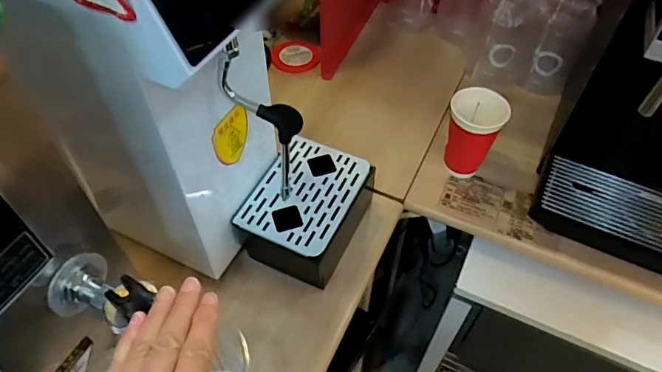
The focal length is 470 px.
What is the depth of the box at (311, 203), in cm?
68.8
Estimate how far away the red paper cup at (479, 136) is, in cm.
76.9
